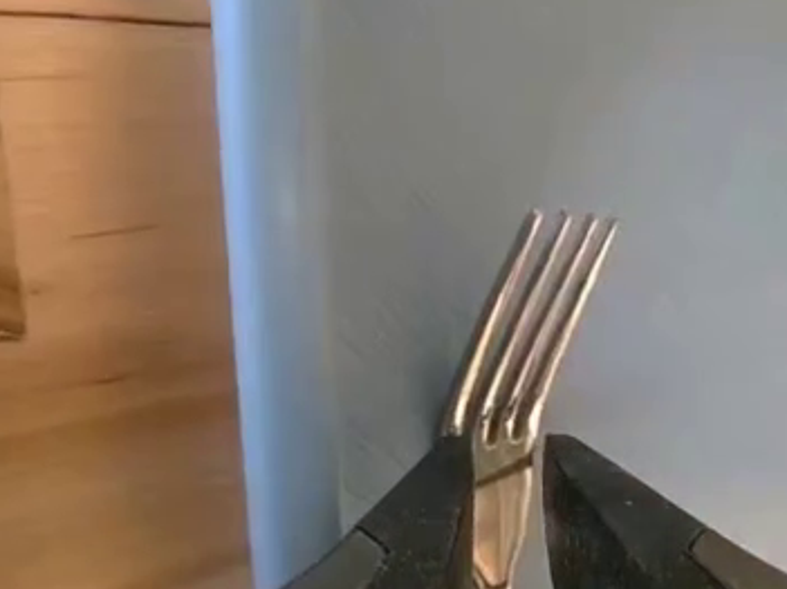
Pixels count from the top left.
How far is the fork from the tool's pointing line, up or down, in the wrist camera image?

Up by 2 cm.

What's the depth to the fork?
1: 49 cm
2: 14 cm
3: 26 cm
4: 92 cm

2

